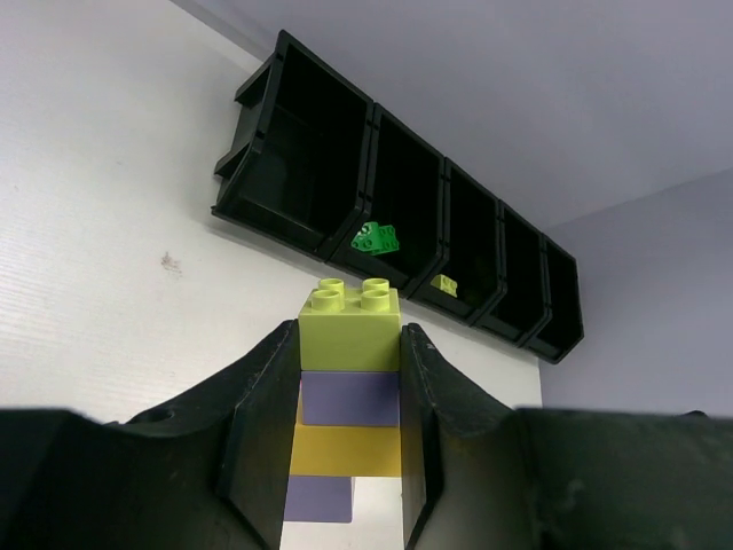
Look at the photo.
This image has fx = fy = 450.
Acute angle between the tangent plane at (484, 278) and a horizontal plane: 90°
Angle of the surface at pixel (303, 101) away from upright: 1°
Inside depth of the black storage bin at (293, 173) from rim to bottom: 8 cm
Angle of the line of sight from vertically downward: 46°
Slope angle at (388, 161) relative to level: 90°
